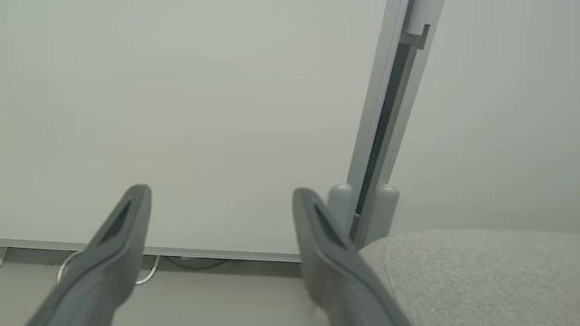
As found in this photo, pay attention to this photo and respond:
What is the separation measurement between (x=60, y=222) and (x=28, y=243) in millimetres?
95

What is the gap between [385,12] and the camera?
534mm

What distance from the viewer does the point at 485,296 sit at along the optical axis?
28.1 cm

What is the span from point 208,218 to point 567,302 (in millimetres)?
509

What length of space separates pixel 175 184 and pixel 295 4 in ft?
1.126

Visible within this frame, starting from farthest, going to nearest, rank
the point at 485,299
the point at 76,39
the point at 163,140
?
the point at 163,140 > the point at 76,39 > the point at 485,299

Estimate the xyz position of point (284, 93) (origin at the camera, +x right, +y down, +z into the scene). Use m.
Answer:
(-0.010, -0.107, 0.565)

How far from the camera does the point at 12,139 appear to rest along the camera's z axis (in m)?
0.532

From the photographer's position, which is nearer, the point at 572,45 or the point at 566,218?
the point at 572,45

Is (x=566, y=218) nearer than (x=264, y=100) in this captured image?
No

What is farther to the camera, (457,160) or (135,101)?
(457,160)

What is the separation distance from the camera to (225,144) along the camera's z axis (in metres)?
0.589

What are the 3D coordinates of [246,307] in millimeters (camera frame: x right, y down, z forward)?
(-83, 276, 674)

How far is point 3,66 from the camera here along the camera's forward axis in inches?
19.00

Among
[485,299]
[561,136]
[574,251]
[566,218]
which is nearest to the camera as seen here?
[485,299]

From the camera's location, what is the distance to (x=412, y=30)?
555 millimetres

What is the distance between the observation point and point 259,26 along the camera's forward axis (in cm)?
51.6

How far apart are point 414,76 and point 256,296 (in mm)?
482

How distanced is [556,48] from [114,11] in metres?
0.635

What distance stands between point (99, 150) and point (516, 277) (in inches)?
22.38

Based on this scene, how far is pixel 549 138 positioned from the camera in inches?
25.77

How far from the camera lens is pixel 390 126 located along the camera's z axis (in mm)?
616

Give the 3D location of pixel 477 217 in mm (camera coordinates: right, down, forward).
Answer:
(338, 101, 719)
